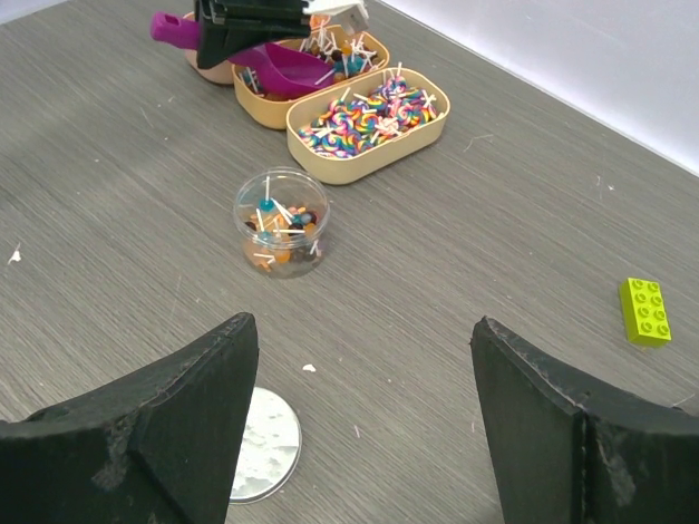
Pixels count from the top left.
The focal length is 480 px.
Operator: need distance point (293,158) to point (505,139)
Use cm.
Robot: 26.5cm
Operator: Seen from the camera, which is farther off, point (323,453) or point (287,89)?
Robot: point (287,89)
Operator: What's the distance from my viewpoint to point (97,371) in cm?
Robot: 38.7cm
